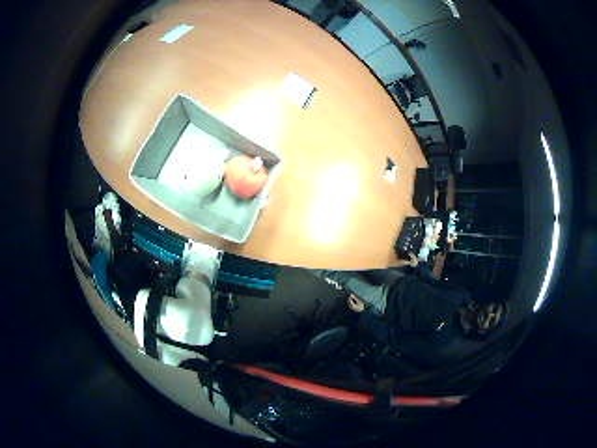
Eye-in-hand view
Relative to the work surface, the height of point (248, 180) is 10.4 centimetres.
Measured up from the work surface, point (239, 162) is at 9.0 centimetres.
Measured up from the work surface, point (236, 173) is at 9.5 centimetres.
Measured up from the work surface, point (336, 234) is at 0.0 centimetres.
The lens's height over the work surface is 50.1 centimetres.
